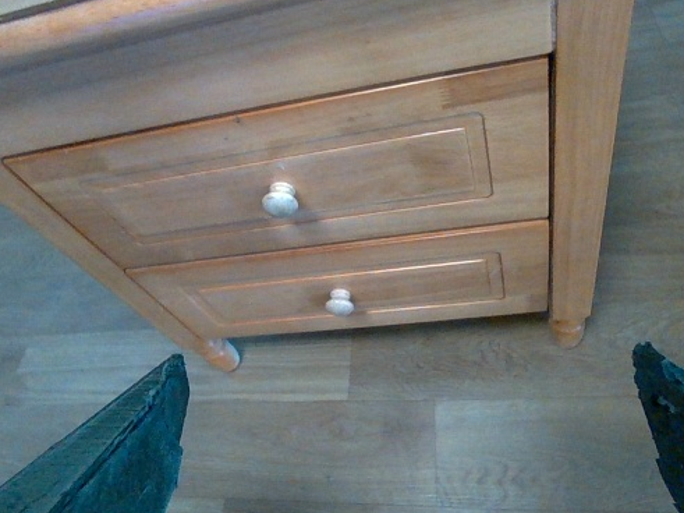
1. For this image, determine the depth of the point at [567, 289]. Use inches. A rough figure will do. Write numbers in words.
nineteen inches
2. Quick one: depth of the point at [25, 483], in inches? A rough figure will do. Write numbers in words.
three inches
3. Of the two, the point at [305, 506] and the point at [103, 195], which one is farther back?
the point at [305, 506]
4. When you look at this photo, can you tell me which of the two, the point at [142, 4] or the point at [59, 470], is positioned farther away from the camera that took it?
the point at [142, 4]
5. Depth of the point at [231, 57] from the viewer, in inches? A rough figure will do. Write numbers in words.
twelve inches
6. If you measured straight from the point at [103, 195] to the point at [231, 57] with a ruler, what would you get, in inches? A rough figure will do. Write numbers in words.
seven inches
